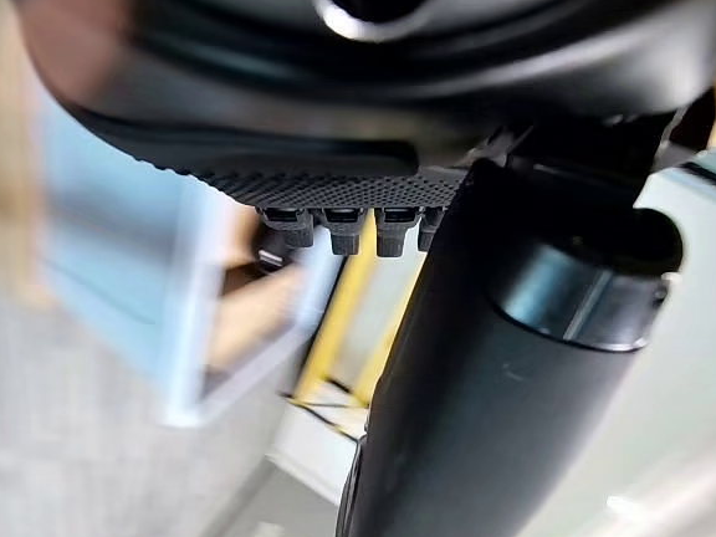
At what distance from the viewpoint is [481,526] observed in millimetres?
66

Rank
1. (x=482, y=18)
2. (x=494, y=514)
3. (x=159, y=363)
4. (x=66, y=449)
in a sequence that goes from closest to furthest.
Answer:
1. (x=482, y=18)
2. (x=494, y=514)
3. (x=159, y=363)
4. (x=66, y=449)

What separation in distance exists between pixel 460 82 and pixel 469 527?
73 millimetres

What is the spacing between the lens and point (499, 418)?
0.056 m

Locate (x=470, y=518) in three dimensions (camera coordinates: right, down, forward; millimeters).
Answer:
(20, 45, 66)

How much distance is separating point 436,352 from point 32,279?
685 mm

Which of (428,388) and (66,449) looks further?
(66,449)

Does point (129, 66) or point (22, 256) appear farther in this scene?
point (22, 256)

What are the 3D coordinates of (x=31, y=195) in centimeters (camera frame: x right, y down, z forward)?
(-41.3, -9.2, 49.9)

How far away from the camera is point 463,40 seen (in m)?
0.044

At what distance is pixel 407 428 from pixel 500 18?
0.060 meters

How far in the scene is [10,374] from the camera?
728 mm

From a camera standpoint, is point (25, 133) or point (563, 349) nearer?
point (563, 349)

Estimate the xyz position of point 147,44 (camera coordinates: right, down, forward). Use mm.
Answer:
(-25, -26, 46)

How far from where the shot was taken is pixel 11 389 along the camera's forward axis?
74.1 cm

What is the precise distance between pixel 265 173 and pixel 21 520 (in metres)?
1.240

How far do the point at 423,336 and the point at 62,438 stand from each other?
114.3 cm

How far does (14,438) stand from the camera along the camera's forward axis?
2.557 ft

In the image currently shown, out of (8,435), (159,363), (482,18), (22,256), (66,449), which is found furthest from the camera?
(66,449)

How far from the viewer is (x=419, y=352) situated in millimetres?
62

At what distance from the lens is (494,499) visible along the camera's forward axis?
6.3 cm

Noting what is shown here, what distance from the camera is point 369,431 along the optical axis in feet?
0.252

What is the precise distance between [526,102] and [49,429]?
1.129 metres
